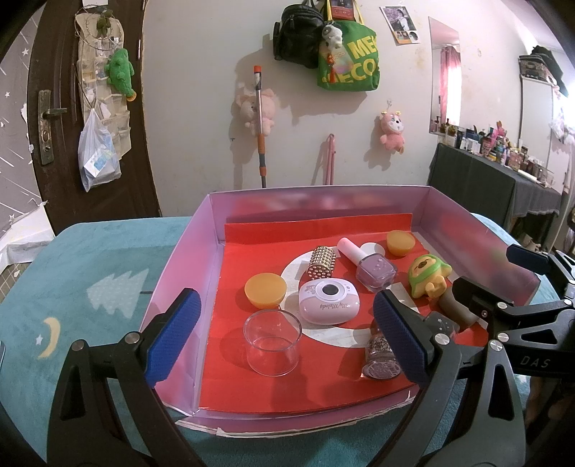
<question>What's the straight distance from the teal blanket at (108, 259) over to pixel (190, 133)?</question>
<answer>Around 103.4 cm.</answer>
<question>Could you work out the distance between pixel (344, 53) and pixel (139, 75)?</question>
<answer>Around 108.4 cm.</answer>
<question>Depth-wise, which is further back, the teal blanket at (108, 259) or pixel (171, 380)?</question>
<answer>The teal blanket at (108, 259).</answer>
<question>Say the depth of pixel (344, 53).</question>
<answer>Around 74.6 cm.</answer>
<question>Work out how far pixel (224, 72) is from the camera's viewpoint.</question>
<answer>Around 91.0 cm.</answer>
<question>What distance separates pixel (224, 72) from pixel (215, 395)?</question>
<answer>Around 124.8 cm.</answer>
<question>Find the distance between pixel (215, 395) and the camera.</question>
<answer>Around 11.4 cm.</answer>
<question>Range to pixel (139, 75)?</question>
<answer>Around 80.9 cm.</answer>
